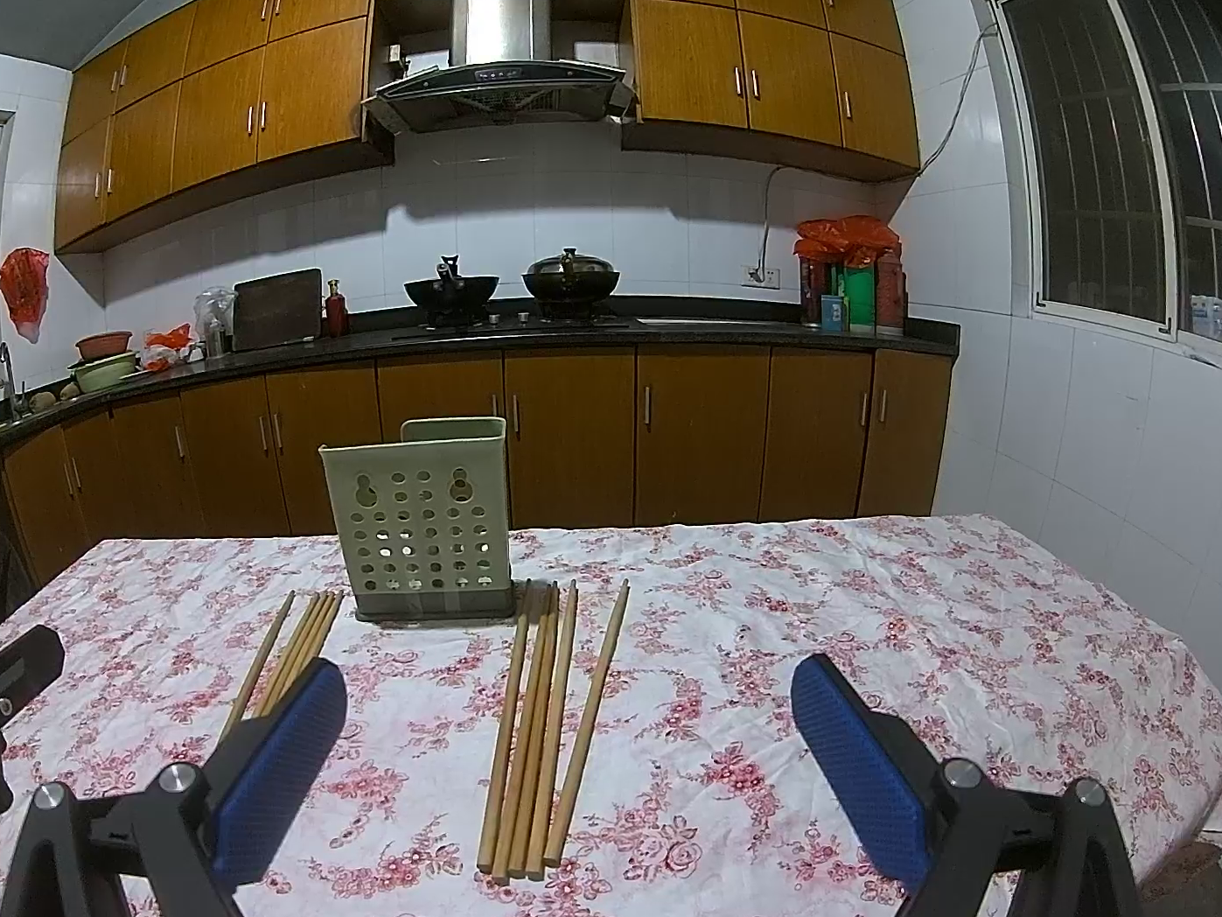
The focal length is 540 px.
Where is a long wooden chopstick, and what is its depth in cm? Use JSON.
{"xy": [542, 636], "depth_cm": 38.1}
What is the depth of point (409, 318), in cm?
195.4
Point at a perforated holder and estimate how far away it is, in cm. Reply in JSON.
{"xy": [422, 506], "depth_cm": 37.3}
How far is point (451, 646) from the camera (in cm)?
37.9
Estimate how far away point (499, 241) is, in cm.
186.4
